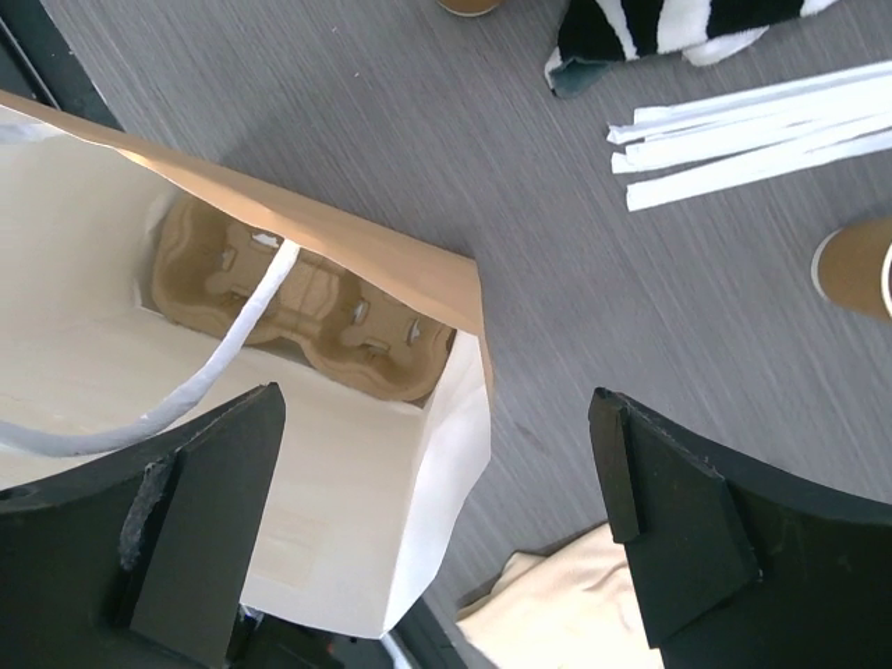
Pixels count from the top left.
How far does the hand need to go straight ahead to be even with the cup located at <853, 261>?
193 mm
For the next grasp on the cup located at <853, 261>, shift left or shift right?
right
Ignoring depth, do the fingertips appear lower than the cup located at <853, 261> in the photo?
yes
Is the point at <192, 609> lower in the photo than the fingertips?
yes
